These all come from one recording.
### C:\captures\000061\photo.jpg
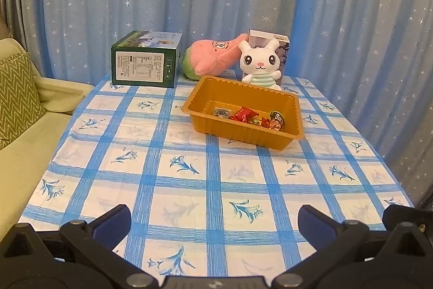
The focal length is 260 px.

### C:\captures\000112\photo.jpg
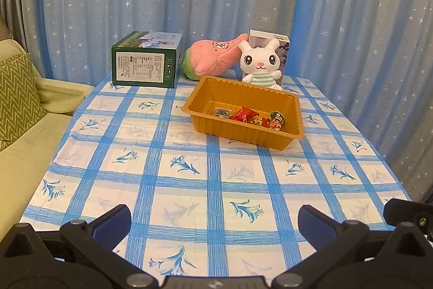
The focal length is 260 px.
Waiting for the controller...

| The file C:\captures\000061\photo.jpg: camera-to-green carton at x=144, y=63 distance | 72.8cm |
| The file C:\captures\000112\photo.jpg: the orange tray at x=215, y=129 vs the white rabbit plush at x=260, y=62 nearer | the orange tray |
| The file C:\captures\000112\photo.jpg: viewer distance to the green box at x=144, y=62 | 72.5cm |
